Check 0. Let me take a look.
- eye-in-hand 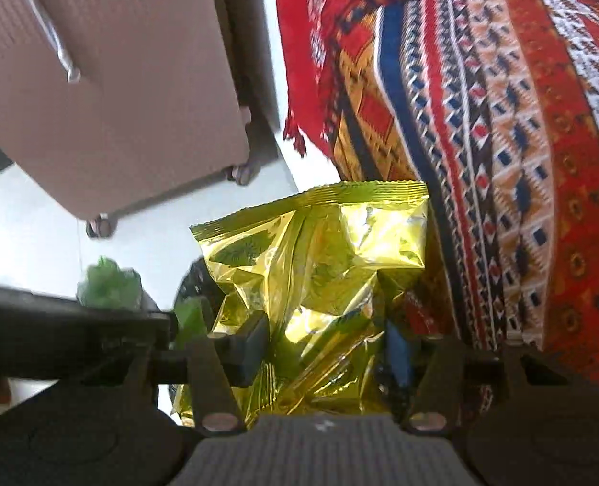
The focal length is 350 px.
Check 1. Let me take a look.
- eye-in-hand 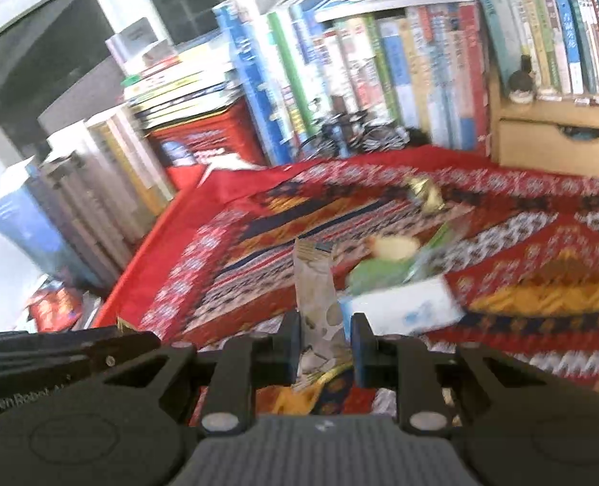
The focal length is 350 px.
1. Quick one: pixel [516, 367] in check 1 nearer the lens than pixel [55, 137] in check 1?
Yes.
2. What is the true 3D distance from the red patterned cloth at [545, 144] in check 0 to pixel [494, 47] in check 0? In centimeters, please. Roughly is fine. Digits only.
7
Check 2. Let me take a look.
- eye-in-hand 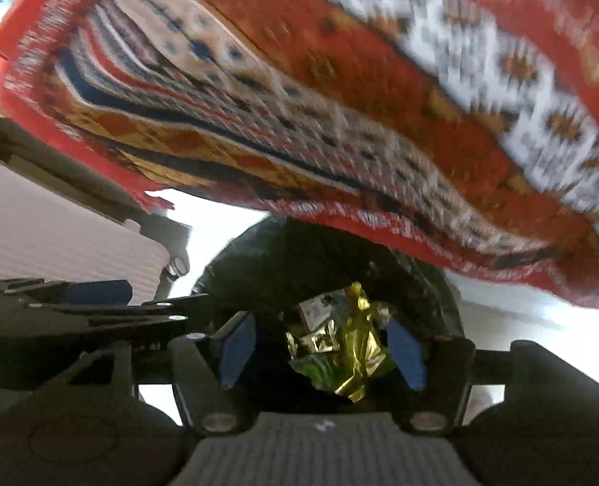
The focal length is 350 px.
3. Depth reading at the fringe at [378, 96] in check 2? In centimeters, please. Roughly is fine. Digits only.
11
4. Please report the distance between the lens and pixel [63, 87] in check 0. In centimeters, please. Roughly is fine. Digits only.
46
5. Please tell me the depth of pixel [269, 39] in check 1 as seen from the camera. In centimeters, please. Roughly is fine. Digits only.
43
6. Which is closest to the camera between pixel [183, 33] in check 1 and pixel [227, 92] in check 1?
pixel [227, 92] in check 1
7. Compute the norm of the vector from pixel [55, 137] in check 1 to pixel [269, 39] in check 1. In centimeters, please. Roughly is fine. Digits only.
44
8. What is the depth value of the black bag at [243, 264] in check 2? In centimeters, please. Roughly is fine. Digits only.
39
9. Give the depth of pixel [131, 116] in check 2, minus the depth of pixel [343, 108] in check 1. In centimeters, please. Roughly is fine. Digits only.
-33
